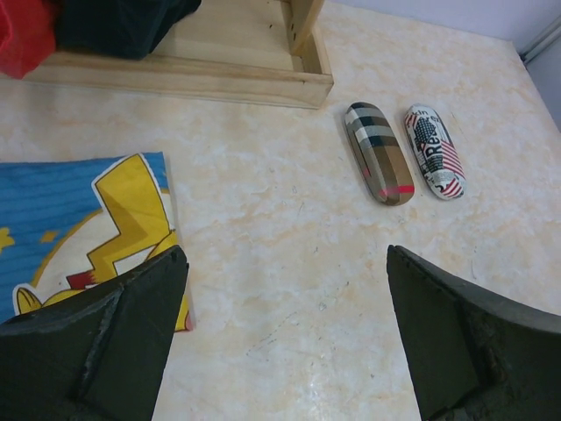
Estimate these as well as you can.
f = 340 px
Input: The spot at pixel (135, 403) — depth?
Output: The picture puts the spot at pixel (135, 403) at a depth of 3.9 inches.
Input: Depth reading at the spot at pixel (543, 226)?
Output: In camera coordinates, the spot at pixel (543, 226) has a depth of 21.7 inches.
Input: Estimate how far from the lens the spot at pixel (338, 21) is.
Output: In this image, the depth of the spot at pixel (338, 21) is roughly 23.9 inches.
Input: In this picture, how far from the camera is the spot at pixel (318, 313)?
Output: The spot at pixel (318, 313) sits 14.8 inches from the camera.
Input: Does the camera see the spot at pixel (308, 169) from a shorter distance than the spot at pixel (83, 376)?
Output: No
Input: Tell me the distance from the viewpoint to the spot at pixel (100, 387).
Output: The distance from the camera to the spot at pixel (100, 387) is 3.2 inches.
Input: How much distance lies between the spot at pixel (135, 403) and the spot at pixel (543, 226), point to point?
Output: The distance of the spot at pixel (135, 403) from the spot at pixel (543, 226) is about 25.5 inches.
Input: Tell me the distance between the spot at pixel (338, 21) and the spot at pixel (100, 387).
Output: The direct distance between the spot at pixel (338, 21) and the spot at pixel (100, 387) works out to 26.1 inches.
